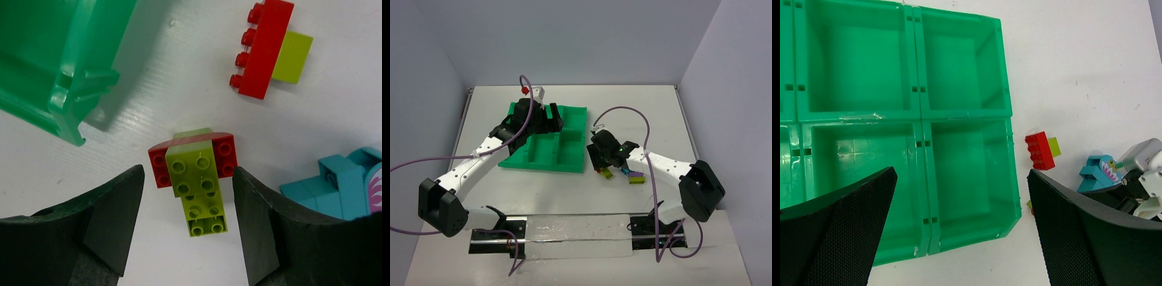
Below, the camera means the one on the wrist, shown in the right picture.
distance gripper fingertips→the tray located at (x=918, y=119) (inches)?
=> 5.4 inches from the fingertips.
